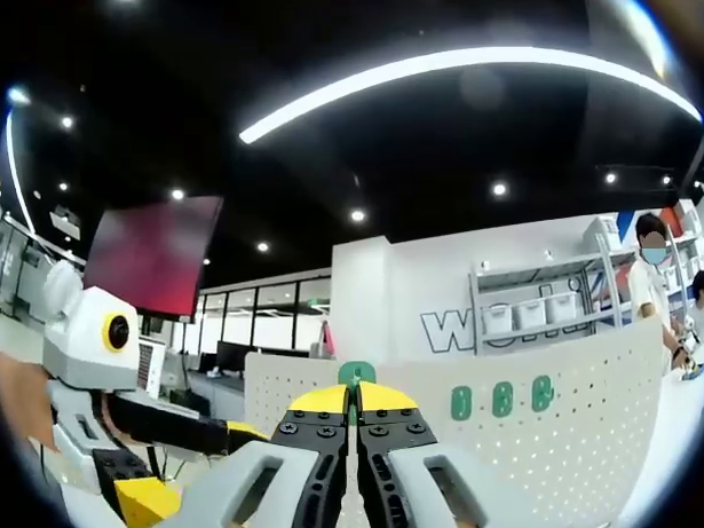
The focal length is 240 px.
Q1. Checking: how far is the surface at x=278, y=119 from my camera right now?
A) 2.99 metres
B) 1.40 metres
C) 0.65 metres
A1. B) 1.40 metres

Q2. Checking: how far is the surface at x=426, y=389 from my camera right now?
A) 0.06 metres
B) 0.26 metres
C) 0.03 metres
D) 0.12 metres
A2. B) 0.26 metres

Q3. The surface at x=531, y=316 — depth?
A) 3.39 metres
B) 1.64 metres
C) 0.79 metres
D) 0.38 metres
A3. B) 1.64 metres

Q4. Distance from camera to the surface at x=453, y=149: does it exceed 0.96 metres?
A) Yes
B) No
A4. A) Yes

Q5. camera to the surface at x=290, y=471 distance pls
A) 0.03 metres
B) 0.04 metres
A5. B) 0.04 metres

